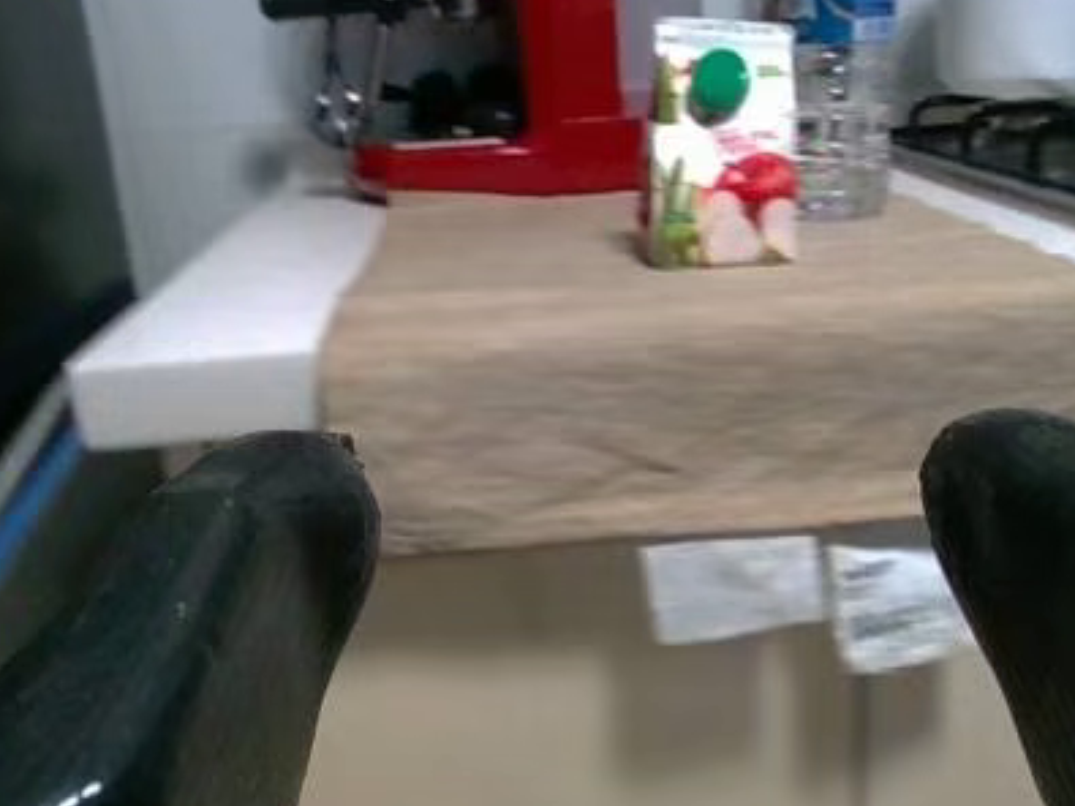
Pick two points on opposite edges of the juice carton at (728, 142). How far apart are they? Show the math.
Actual span ≈ 6.8 cm
Endpoints: (646, 142), (793, 142)
Apparent span = 793 - 646 = 147 px
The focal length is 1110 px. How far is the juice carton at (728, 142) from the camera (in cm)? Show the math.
Distance = focal length · actual span / apparent span = 1110 · 6.8 / 147 = 51.3 cm
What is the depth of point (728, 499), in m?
0.447
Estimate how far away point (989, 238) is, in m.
0.535
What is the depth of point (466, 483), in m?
0.434
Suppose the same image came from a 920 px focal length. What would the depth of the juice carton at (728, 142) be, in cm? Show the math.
Distance = focal length · actual span / apparent span = 920 · 6.8 / 147 = 42.6 cm
